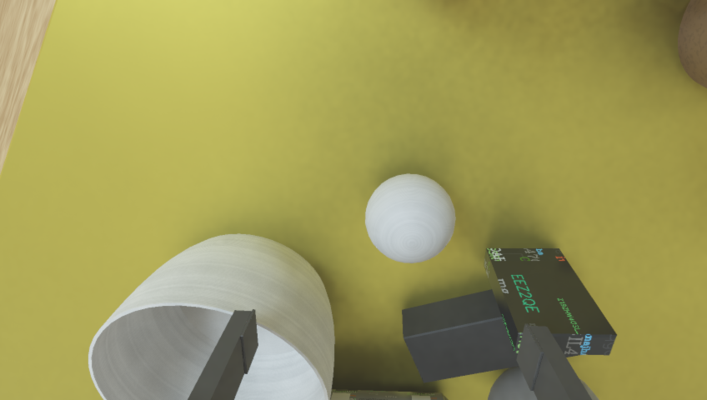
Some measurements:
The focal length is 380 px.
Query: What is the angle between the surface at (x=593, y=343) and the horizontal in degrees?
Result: 0
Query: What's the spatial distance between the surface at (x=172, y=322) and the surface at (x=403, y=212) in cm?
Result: 17.7
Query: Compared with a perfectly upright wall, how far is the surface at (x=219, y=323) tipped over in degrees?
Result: 90
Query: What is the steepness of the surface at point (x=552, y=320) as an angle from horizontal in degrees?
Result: 90
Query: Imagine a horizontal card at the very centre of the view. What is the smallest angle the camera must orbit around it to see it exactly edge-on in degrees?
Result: 61
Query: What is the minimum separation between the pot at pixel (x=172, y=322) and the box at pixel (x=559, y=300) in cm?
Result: 8.6
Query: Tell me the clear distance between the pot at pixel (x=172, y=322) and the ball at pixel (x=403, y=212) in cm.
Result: 4.4
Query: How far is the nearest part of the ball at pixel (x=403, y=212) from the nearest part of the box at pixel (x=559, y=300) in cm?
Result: 3.3
